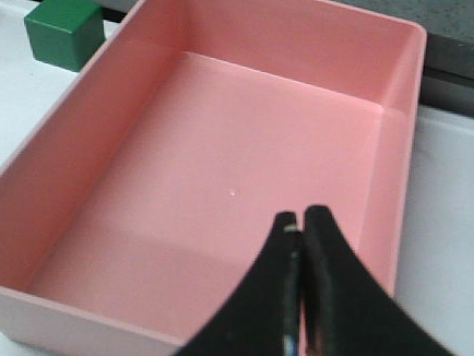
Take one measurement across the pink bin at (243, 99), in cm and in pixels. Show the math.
True size: about 23.7 cm
Edge pixels: (32, 134), (399, 232)
Size in the image = sqrt((399 - 32)^2 + (232 - 134)^2) = 380 px
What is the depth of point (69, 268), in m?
0.378
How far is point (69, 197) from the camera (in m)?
0.395
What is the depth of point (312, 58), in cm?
52.1
